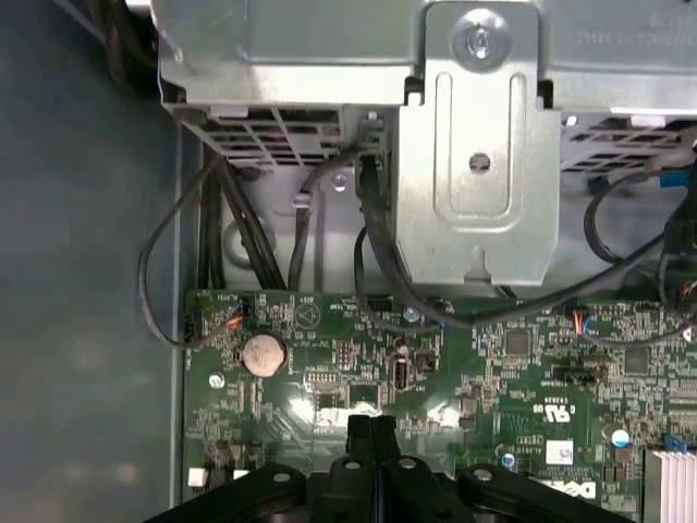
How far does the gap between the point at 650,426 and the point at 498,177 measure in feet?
0.55

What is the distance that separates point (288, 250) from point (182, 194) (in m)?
0.06

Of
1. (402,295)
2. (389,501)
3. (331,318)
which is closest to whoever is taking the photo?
(389,501)

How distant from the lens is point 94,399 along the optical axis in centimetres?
14.1

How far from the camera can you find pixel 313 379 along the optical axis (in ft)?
0.69

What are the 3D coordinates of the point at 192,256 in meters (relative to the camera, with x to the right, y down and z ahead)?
(-0.078, -0.005, 0.219)

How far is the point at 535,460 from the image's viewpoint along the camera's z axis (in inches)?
8.24

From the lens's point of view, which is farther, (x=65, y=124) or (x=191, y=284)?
(x=191, y=284)

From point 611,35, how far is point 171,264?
0.621 ft

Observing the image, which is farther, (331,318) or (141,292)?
(331,318)

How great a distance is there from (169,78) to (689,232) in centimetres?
18.6

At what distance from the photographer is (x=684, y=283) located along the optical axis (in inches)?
8.18

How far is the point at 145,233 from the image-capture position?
6.90 inches

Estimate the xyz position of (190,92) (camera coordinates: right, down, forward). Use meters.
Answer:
(-0.048, -0.053, 0.131)

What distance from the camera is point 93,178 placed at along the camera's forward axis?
0.14 metres

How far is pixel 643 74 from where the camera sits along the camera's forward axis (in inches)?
5.07

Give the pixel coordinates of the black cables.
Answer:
(253, 233)

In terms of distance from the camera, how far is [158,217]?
185 mm
